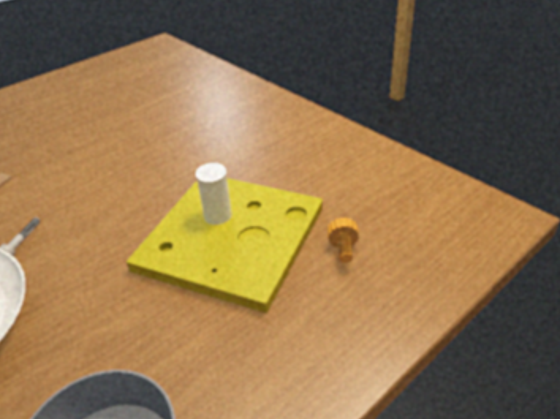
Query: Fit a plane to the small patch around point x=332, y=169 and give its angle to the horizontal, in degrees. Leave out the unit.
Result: 0
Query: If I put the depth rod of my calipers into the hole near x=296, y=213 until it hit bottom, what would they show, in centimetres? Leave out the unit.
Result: 0.8
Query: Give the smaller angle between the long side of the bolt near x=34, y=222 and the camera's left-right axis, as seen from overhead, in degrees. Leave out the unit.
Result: 74
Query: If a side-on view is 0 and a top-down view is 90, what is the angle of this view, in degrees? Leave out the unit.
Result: 40
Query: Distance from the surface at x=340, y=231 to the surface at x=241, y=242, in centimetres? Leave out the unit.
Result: 12.2
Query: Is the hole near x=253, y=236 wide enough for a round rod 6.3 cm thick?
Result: Nope
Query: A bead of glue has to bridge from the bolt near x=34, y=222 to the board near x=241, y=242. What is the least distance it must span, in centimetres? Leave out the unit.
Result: 15.2
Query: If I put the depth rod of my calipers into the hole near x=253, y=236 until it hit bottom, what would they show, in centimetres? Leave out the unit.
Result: 0.5
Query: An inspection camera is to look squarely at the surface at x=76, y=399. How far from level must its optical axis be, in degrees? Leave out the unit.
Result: 7
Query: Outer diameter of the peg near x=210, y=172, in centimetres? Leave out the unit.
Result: 3.6
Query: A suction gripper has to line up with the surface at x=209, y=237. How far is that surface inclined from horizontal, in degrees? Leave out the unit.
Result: 0
